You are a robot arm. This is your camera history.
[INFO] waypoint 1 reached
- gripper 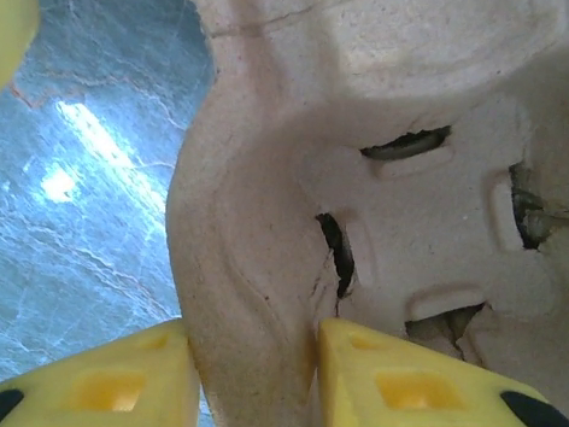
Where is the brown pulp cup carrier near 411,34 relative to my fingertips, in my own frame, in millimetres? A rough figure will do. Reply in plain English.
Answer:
21 millimetres to the right, 60 millimetres up and 0 millimetres forward, gripper frame.
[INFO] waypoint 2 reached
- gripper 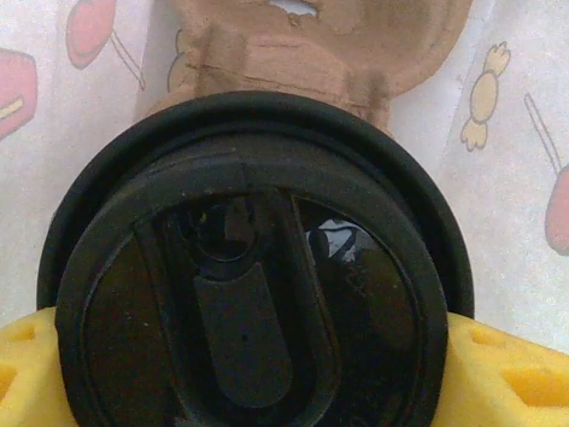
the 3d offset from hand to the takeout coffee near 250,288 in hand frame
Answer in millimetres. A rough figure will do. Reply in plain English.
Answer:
2 millimetres to the left, 19 millimetres up and 7 millimetres back, relative to the hand.
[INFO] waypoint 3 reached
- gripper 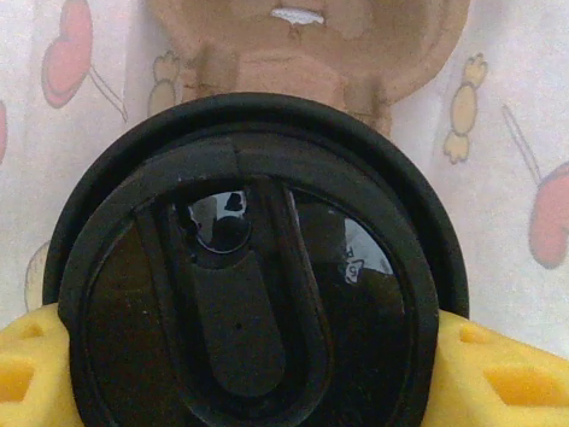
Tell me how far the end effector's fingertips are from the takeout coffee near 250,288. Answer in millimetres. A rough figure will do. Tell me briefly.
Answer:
approx 23 millimetres
